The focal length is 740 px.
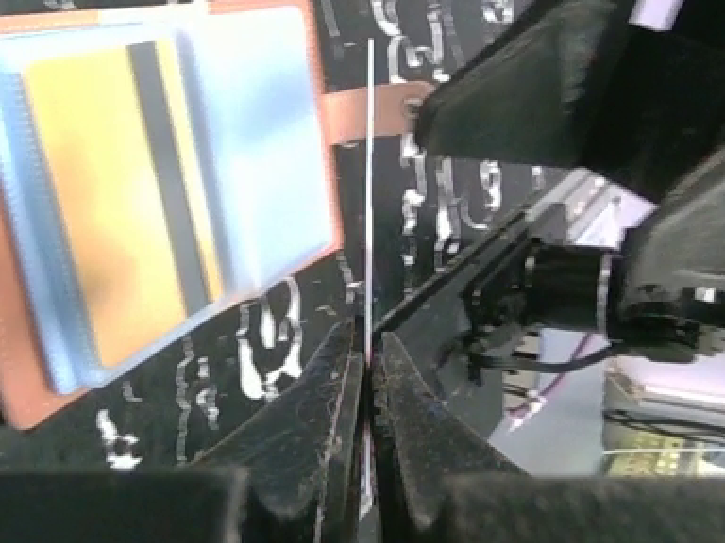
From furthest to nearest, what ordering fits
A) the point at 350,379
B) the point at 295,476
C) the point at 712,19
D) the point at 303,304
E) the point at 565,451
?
the point at 565,451 > the point at 303,304 > the point at 712,19 > the point at 350,379 > the point at 295,476

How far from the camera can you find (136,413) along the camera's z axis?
237 millimetres

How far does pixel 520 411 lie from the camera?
0.558 meters

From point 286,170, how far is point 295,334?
0.071 meters

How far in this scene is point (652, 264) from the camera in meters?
0.148

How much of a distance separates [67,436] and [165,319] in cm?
4.3

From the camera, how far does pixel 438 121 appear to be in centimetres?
19.3

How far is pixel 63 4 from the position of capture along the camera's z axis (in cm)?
20.2

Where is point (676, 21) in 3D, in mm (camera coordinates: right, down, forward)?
(100, -80, 230)

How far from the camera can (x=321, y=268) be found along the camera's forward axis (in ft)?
1.055

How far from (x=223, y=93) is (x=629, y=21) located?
0.431 feet

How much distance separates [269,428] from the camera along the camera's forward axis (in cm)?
9.2

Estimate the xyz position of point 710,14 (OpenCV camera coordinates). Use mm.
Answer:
(108, -80, 223)

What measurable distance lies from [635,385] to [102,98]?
733mm

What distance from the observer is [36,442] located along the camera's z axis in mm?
207

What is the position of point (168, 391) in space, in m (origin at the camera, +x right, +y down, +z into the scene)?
(-0.064, 0.040, 0.249)

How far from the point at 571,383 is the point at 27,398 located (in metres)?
0.570

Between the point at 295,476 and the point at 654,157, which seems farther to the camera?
the point at 654,157

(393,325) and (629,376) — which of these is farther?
(629,376)

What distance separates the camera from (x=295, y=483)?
0.073 metres

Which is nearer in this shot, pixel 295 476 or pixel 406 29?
pixel 295 476

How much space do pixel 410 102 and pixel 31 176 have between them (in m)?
0.164

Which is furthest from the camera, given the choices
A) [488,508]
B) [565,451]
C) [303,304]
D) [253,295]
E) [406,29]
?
[565,451]
